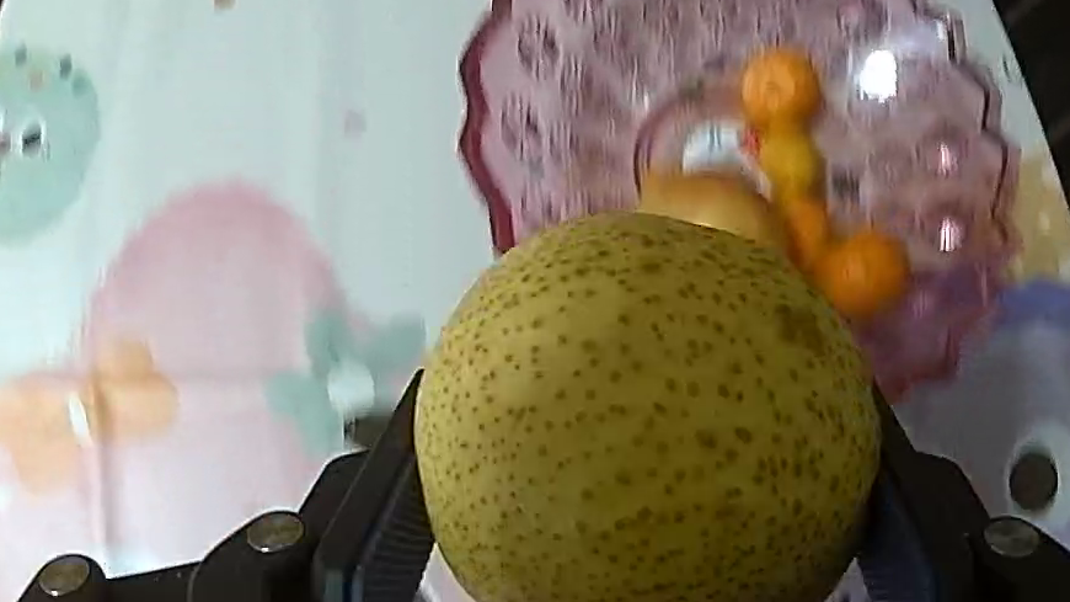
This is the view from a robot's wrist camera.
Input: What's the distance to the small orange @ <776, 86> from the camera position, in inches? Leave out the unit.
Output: 15.1
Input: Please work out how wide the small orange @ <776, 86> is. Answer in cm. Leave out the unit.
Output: 4.3
